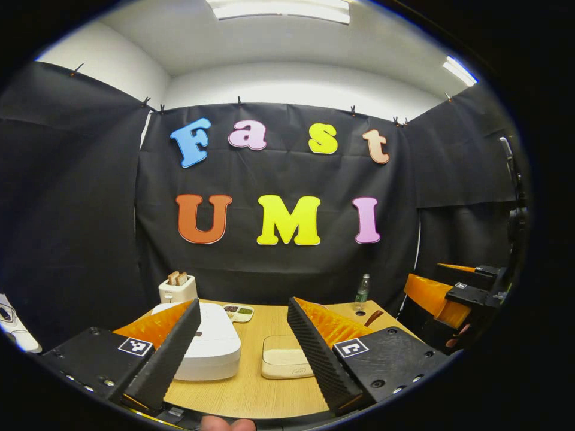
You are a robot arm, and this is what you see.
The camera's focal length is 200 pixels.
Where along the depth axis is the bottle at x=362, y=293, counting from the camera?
It's 0.786 metres away.
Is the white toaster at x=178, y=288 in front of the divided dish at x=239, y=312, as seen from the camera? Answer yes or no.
yes
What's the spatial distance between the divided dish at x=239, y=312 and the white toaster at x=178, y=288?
I'd say 0.305 metres.
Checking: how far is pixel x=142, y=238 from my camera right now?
Close to 0.847 metres.
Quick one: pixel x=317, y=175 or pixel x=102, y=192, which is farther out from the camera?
Pixel x=317, y=175 is further.
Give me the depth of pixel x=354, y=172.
Pixel x=354, y=172 sits about 1.026 metres away.
